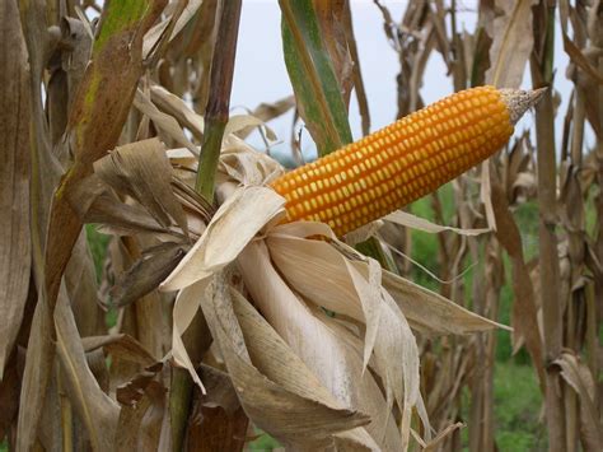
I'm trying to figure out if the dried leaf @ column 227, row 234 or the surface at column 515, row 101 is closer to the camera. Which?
The dried leaf @ column 227, row 234
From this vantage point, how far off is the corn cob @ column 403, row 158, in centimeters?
Approximately 99.1 cm
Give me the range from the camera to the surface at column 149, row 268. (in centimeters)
Approximately 95.7 cm
